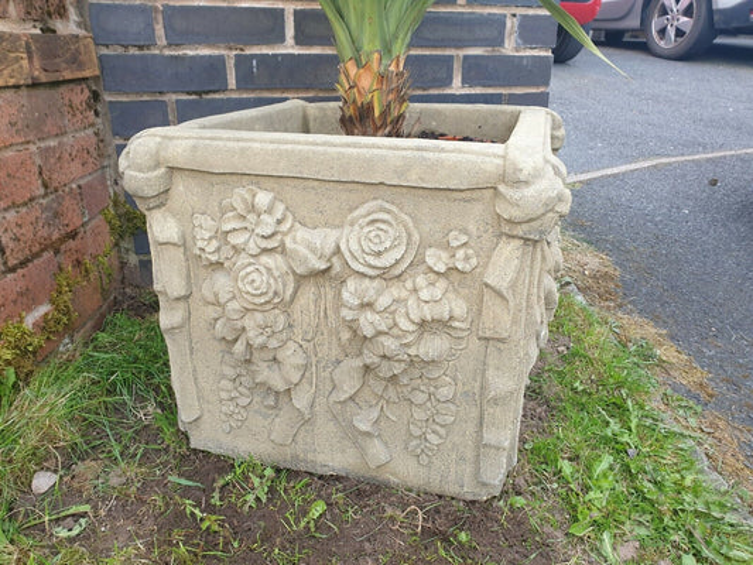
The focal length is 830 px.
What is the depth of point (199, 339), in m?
1.022
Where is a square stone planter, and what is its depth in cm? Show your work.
Pixel: (353, 287)
Opposite edges: (150, 236), (544, 334)
Apparent span = sqrt((544 - 150)**2 + (334 - 236)**2) = 406 px
Physical span ~ 46.0 cm
Depth = focal length * physical span / apparent span = 830 * 46.0 / 406 = 94.0 cm
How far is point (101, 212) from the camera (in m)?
1.319
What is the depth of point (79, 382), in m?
1.129
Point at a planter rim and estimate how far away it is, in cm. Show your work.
Pixel: (336, 147)
Opposite edges: (125, 151), (557, 143)
Apparent span = sqrt((557 - 125)**2 + (151 - 143)**2) = 432 px
Physical span ~ 46.9 cm
Depth = focal length * physical span / apparent span = 830 * 46.9 / 432 = 90.1 cm
